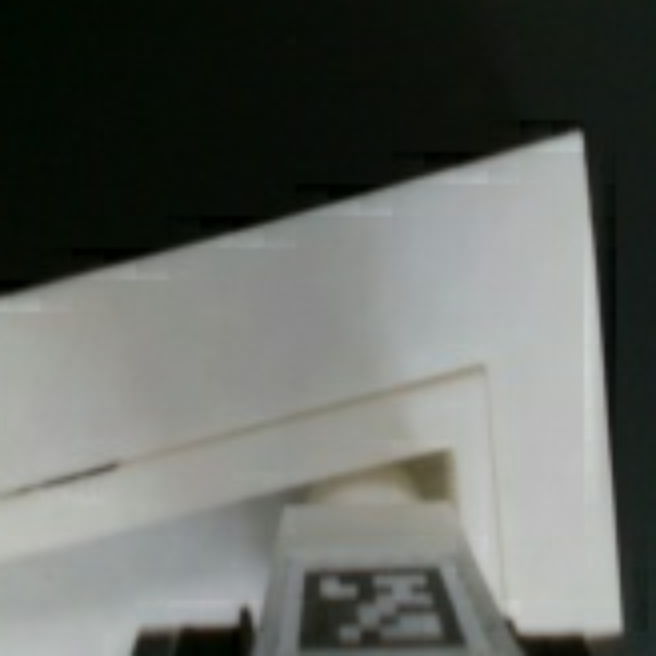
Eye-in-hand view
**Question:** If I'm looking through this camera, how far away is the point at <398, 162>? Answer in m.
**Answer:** Estimated at 0.141 meters.

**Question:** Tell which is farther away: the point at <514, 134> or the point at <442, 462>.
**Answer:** The point at <514, 134> is further.

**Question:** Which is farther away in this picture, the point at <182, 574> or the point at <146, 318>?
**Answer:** The point at <182, 574> is further away.

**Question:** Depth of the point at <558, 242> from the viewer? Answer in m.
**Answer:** Maybe 0.114 meters.

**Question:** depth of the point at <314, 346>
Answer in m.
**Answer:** About 0.116 meters from the camera.

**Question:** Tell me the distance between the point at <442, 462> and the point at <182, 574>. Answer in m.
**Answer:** 0.064 meters or so.

